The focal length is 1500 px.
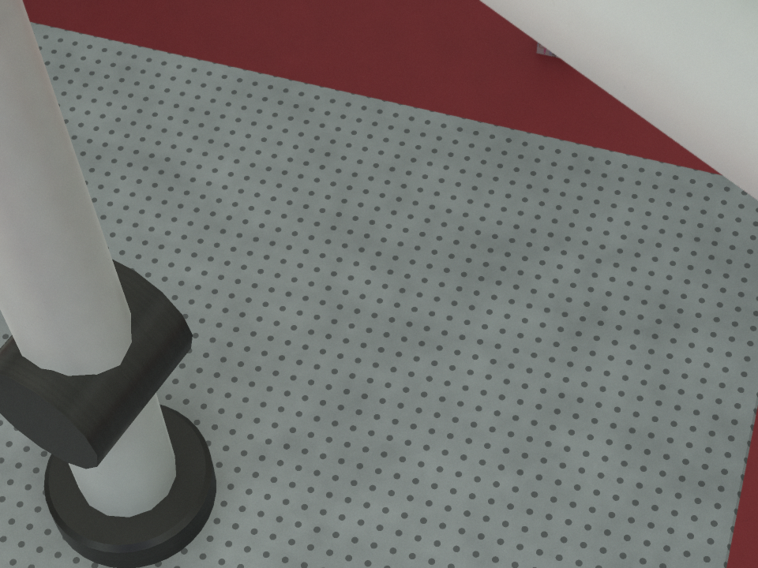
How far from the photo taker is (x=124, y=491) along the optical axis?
100.2 centimetres

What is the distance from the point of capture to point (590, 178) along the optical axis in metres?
1.23

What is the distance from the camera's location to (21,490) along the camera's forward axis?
42.75 inches

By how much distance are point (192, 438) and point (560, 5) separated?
0.71 metres

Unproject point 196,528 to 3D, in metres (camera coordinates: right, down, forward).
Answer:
(-0.128, 0.171, 1.051)

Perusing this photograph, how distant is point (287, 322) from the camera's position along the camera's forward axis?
3.807ft

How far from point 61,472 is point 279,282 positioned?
0.23 metres

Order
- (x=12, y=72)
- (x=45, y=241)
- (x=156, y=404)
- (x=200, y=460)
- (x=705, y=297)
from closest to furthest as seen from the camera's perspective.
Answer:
(x=12, y=72), (x=45, y=241), (x=156, y=404), (x=200, y=460), (x=705, y=297)

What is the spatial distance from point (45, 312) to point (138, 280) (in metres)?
0.10

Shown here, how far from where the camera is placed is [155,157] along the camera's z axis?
1.25 m

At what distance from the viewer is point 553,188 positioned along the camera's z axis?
4.022 feet

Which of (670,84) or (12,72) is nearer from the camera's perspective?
(670,84)

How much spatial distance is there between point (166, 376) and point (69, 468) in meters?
0.17

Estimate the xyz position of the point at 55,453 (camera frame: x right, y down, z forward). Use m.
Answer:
(-0.201, 0.105, 0.934)

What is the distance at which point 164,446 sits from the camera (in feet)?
3.31

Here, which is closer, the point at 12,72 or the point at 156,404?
the point at 12,72

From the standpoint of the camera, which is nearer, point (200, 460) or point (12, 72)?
point (12, 72)

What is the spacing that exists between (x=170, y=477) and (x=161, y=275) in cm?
20.6

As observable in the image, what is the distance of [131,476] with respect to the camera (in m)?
0.99

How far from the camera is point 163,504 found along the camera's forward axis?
103.9 cm

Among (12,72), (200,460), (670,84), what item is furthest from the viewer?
(200,460)

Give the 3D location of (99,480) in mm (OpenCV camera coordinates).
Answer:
(-184, 130, 989)

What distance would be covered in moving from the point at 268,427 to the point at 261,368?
1.99 inches
